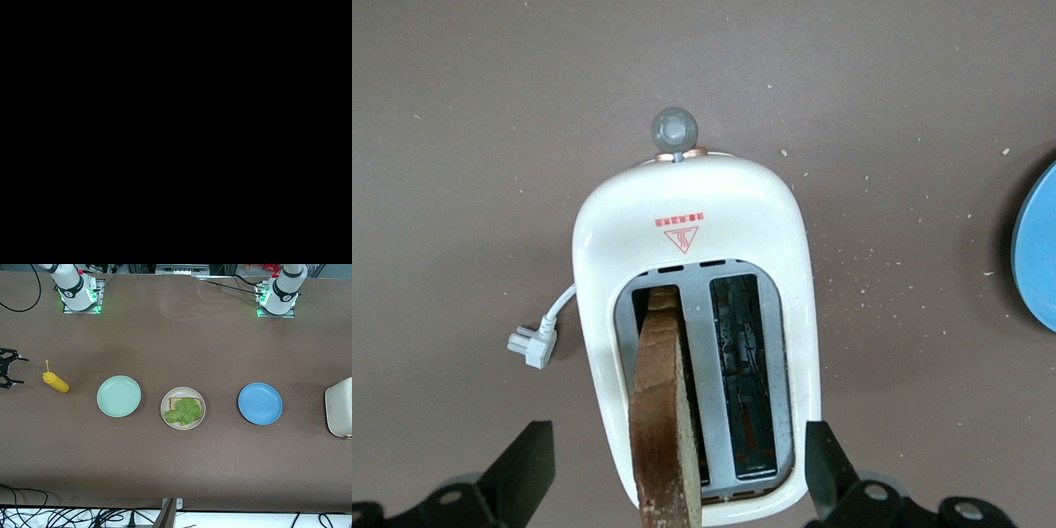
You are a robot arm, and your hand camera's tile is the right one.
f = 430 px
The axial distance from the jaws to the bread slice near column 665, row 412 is 1.1 centimeters.
